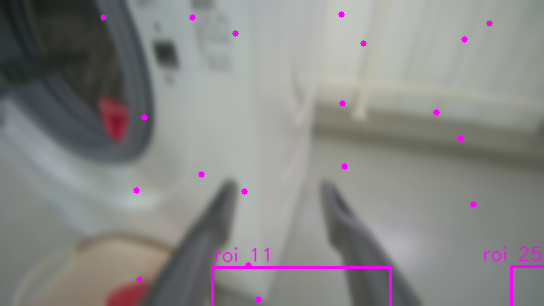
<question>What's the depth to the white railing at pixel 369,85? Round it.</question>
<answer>Approximately 0.88m</answer>
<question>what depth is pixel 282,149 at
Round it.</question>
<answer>Approximately 0.28m</answer>
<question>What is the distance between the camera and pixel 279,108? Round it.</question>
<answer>Approximately 0.23m</answer>
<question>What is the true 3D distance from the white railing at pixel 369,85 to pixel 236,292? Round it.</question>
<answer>Approximately 0.89m</answer>
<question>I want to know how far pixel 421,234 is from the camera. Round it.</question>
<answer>Approximately 0.55m</answer>
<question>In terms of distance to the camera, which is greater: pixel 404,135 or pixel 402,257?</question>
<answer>Pixel 404,135</answer>
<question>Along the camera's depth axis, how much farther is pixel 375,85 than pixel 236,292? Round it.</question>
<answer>Approximately 0.45m</answer>
